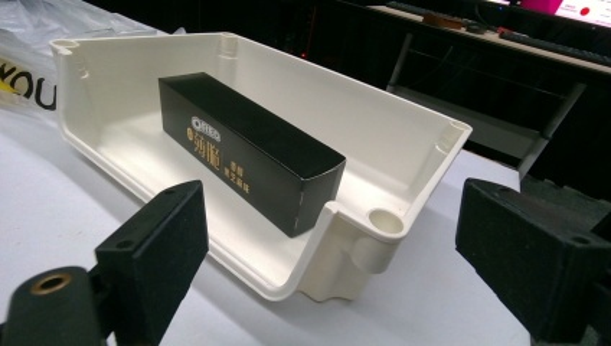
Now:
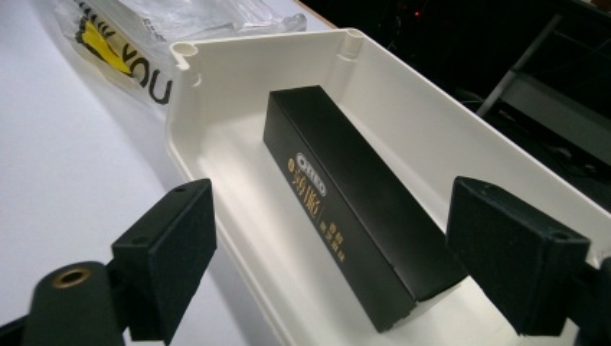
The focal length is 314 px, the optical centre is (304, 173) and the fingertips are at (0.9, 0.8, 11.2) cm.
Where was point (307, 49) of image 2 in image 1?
[189, 49]
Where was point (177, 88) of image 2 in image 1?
[64, 74]
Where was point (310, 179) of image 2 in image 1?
[206, 134]
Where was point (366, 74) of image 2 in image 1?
[249, 66]
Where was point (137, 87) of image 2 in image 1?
[21, 99]
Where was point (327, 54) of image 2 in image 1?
[209, 53]
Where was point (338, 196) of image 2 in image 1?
[231, 133]
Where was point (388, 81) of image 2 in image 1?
[266, 66]
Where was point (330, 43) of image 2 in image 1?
[209, 45]
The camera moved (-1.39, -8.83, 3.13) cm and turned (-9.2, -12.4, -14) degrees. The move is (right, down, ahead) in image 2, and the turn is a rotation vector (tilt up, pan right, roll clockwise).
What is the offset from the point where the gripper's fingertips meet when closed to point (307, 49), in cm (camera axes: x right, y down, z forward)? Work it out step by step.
In image 1: (189, 49)
Lens distortion: small
With the camera's turn undone = (189, 49) rotated by (9.2, 12.4, 14) degrees = (295, -24)
Shift in y = -24 - 49 = -73 px
Pixels from centre = -24 - 173 = -197 px
Depth = (focal length * move down - pixels from centre * move ahead) / shift = (314 * (-8.83) - (-197) * 3.13) / (-73) = (-2772.62 - (-616.61)) / (-73) = -2156.01 / (-73) = 29.5 cm
Right of the camera = (x - centre x) * depth / focal length = (307 - 304) * 29.5 / 314 = 0.3 cm
Down from the camera = (y - centre y) * depth / focal length = (49 - 173) * 29.5 / 314 = -11.6 cm
Offset = (right, down, depth) - fingertips = (0.3, -11.6, 29.5) - (0.9, 0.8, 11.2) = (-0.6, -12.4, 18.3) cm
Between the fingers? no
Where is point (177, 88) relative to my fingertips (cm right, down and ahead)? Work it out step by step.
In image 1: (64, 74)
Lens distortion: small
With the camera's turn undone = (64, 74) rotated by (9.2, 12.4, 14) degrees = (178, -14)
Shift in y = -14 - 88 = -102 px
Pixels from centre = -14 - 173 = -187 px
Depth = (focal length * move down - pixels from centre * move ahead) / shift = (314 * (-8.83) - (-187) * 3.13) / (-102) = (-2772.62 - (-585.31)) / (-102) = -2187.31 / (-102) = 21.4 cm
Right of the camera = (x - centre x) * depth / focal length = (177 - 304) * 21.4 / 314 = -8.7 cm
Down from the camera = (y - centre y) * depth / focal length = (88 - 173) * 21.4 / 314 = -5.8 cm
Offset = (right, down, depth) - fingertips = (-8.7, -5.8, 21.4) - (0.9, 0.8, 11.2) = (-9.6, -6.6, 10.2) cm
Between the fingers? no
